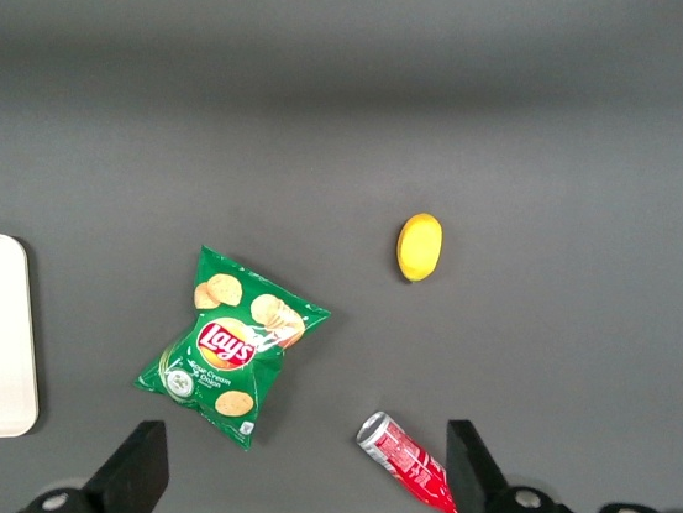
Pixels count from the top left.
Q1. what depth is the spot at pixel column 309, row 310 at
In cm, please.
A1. 55cm

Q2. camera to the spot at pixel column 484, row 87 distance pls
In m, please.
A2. 0.56m

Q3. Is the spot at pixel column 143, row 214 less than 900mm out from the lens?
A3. yes

